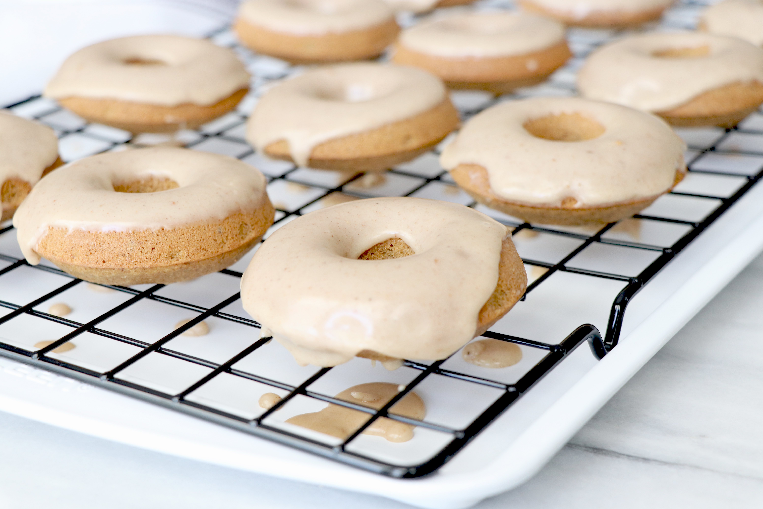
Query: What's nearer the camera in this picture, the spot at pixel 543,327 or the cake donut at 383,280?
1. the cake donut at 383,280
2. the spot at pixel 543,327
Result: 1
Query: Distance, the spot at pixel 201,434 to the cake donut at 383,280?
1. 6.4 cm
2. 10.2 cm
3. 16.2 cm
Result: 1
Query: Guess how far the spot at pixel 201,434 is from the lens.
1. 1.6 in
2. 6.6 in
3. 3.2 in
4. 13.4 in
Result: 4
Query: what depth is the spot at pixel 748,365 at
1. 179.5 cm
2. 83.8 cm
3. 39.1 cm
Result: 3
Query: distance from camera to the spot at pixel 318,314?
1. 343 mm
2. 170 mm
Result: 1
